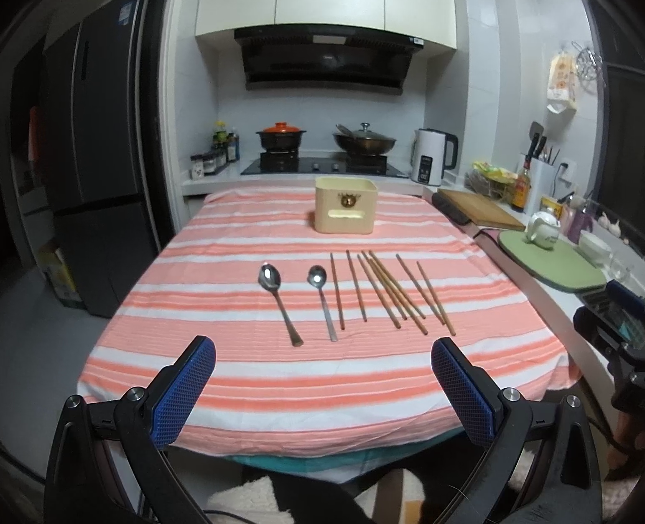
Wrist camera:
distance between the kettle at pixel (430, 161) and the board at pixel (476, 203): 292 mm
camera proximity the stove at pixel (319, 166) vs the bench at pixel (249, 255): The bench
camera range to the spot at pixel (234, 360): 329 mm
nearer item, the box at pixel (345, 210) vs the board at pixel (476, 203): The box
the spot at pixel (211, 418) to the teapot at pixel (542, 229) straight line: 809 mm
depth of the kettle at pixel (430, 161): 952 mm
the spot at pixel (211, 418) vs the spot at pixel (411, 251) farther: The spot at pixel (411, 251)
